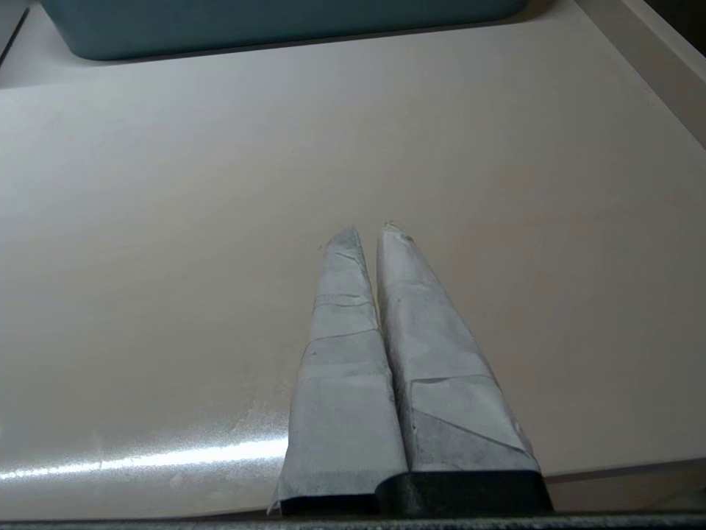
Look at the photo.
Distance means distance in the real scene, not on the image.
| Euclidean distance the spot at (210, 157) to the spot at (91, 228) | 83 millimetres |
| the spot at (343, 132) to the spot at (7, 357) dist | 226 millimetres |
| camera proximity the spot at (91, 228) vs the spot at (325, 37) | The spot at (91, 228) |
| lens-to-spot at (210, 157) distance | 302 millimetres |
| measured depth of the spot at (343, 132) | 313 millimetres |
| the spot at (606, 444) distance from lens | 185 millimetres |
| real distance the spot at (606, 444) to the spot at (325, 37) | 346 millimetres |
| the spot at (447, 101) distance to camera | 329 millimetres |
